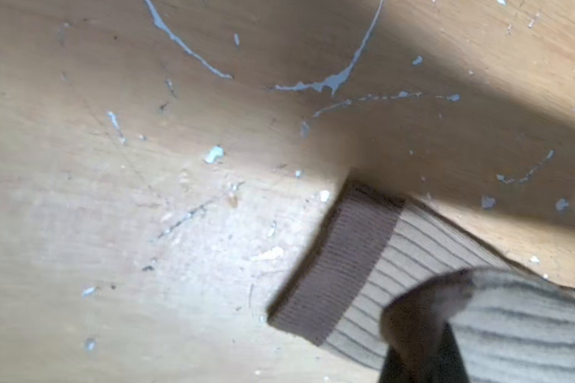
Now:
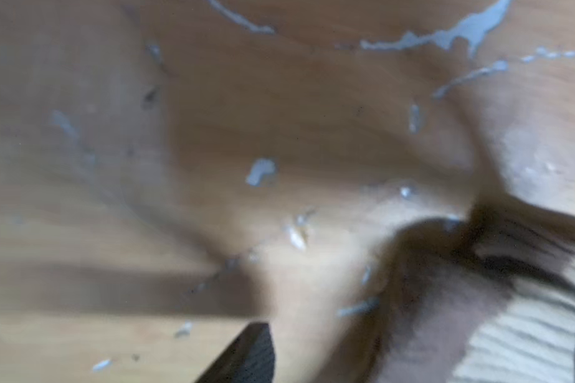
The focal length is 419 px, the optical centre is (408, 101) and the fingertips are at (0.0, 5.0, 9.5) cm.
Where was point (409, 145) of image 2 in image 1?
[300, 143]
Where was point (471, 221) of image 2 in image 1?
[338, 190]
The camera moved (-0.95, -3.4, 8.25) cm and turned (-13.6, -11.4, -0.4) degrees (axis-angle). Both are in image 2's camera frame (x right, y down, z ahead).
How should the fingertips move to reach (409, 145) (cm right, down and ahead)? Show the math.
Match in image 1: (300, 143)
Lens distortion: small
Corrected for the turn = (300, 143) rotated by (13.6, 11.4, 0.4) degrees = (386, 42)
Shift in y = 42 - 145 = -103 px
Pixels from centre = 42 - 101 = -59 px
Depth = (focal length × move down - pixels from centre × move ahead) / shift = (419 × (-3.4) - (-59) × 8.25) / (-103) = (-1424.6 - (-486.75)) / (-103) = -937.85 / (-103) = 9.1 cm
Right of the camera = (x - centre x) × depth / focal length = (409 - 408) × 9.1 / 419 = 0.0 cm
Down from the camera = (y - centre y) × depth / focal length = (145 - 101) × 9.1 / 419 = 1.0 cm
From the fingertips = (right, down, depth) - fingertips = (0.0, 1.0, 9.1) - (0.0, 5.0, 9.5) = (0.0, -4.0, -0.4) cm
Between the fingers? no
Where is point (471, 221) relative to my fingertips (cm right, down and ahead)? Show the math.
Match in image 1: (338, 190)
Lens distortion: small
Corrected for the turn = (338, 190) rotated by (13.6, 11.4, 0.4) degrees = (423, 88)
Shift in y = 88 - 221 = -133 px
Pixels from centre = 88 - 101 = -13 px
Depth = (focal length × move down - pixels from centre × move ahead) / shift = (419 × (-3.4) - (-13) × 8.25) / (-133) = (-1424.6 - (-107.25)) / (-133) = -1317.35 / (-133) = 9.9 cm
Right of the camera ≈ 1.5 cm
Down from the camera ≈ 2.6 cm
From the fingertips = (right, down, depth) - fingertips = (1.5, 2.6, 9.9) - (0.0, 5.0, 9.5) = (1.5, -2.4, 0.4) cm
Between the fingers? no
